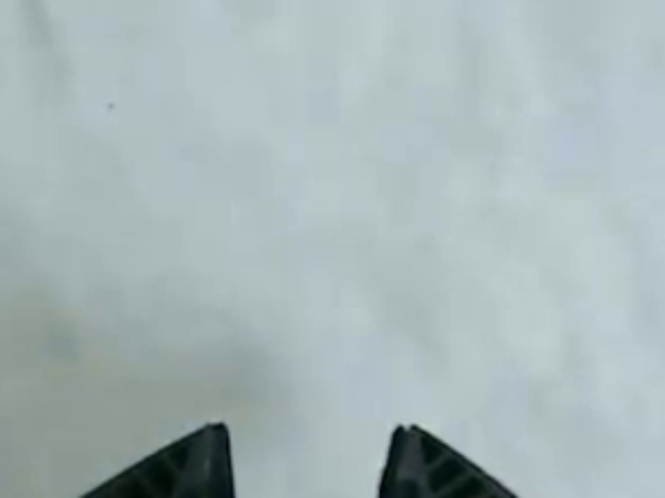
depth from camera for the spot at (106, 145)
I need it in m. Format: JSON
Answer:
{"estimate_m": 0.149}
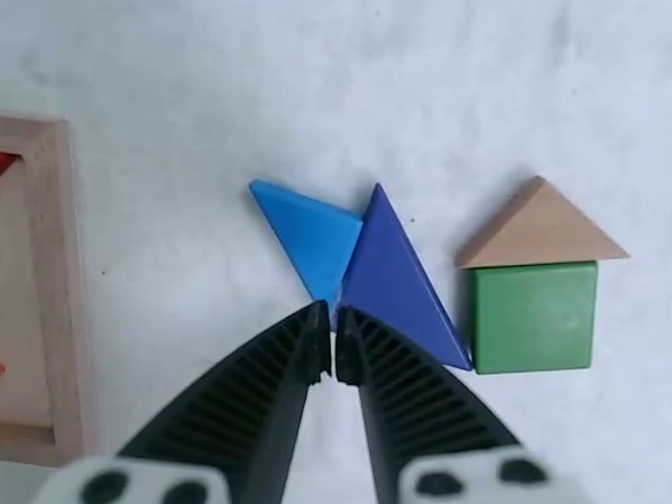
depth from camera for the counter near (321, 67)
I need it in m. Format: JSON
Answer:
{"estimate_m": 0.138}
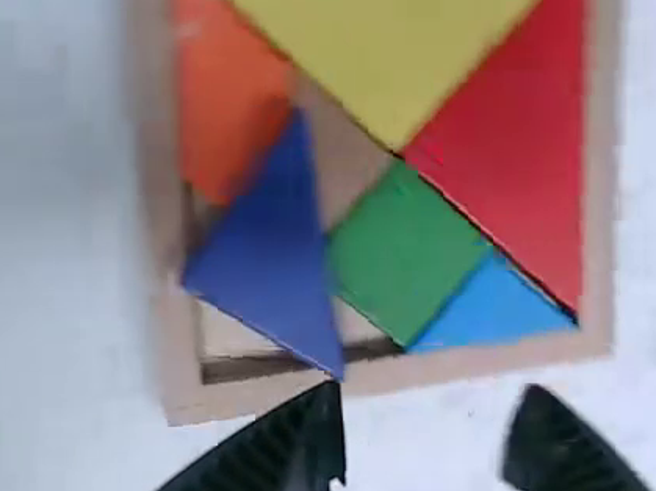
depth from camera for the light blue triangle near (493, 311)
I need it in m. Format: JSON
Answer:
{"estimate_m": 0.178}
